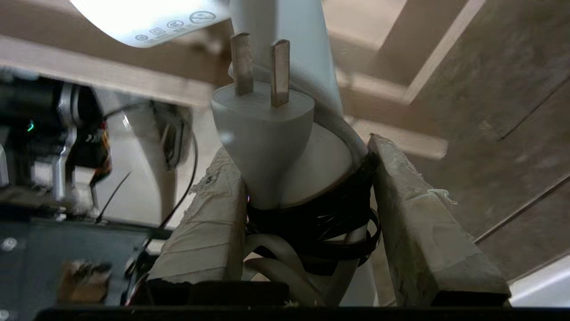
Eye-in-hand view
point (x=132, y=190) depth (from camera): 66.8 centimeters.
